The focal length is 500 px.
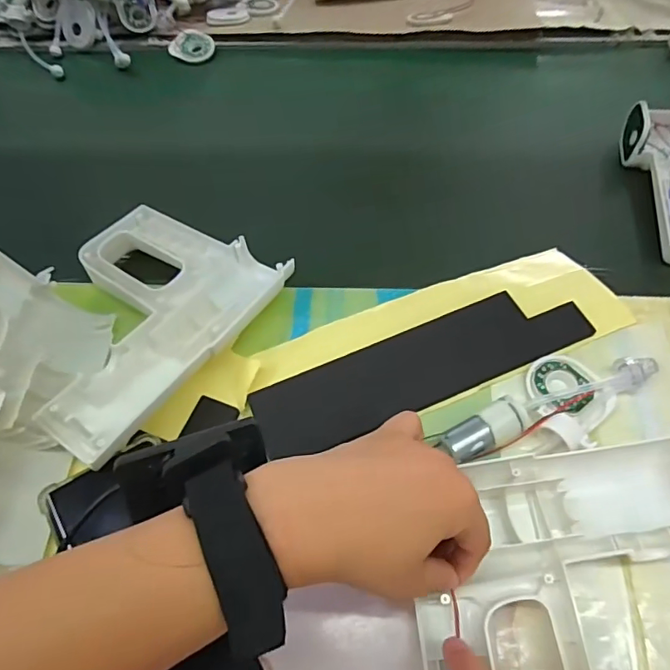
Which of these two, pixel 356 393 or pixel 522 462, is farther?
pixel 356 393

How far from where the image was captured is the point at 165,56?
25.98 inches

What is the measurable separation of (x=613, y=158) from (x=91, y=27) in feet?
2.20

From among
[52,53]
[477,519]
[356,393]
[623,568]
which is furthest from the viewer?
[52,53]

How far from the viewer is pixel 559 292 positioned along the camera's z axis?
40.0 cm

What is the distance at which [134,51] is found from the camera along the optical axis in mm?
654

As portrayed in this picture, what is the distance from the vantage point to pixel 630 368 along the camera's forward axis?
1.151 ft

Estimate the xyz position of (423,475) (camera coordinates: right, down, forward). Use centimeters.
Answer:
(4.2, 6.7, 24.1)

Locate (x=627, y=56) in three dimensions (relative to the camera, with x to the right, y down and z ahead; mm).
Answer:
(377, -358, 650)

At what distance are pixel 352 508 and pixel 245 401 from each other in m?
0.17

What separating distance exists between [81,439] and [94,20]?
2.001ft

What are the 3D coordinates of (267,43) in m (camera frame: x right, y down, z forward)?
(-0.090, -0.387, 0.669)

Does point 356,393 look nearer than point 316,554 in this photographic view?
No

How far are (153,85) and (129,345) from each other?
1.512 ft

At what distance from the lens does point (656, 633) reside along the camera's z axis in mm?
286

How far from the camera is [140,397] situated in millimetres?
369

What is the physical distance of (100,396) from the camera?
1.158 feet

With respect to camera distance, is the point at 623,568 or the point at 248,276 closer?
the point at 623,568

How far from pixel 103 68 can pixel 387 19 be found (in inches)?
15.14

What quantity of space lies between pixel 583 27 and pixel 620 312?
0.46m

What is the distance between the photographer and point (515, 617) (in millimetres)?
295

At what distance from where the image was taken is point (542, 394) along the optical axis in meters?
0.35

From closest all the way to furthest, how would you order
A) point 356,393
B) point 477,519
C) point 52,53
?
1. point 477,519
2. point 356,393
3. point 52,53
